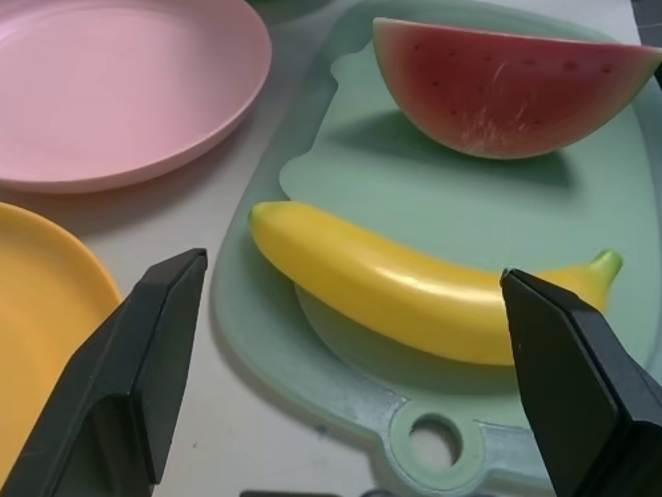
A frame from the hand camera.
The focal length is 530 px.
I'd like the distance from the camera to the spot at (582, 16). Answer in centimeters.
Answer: 40.2 centimeters
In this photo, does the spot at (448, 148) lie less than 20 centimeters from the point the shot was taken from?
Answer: no
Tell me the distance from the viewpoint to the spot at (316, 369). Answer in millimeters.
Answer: 214 millimeters
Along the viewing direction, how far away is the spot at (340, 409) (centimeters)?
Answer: 20.4 centimeters
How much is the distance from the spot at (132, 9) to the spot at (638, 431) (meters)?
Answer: 0.377 meters
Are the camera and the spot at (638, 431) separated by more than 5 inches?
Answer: no
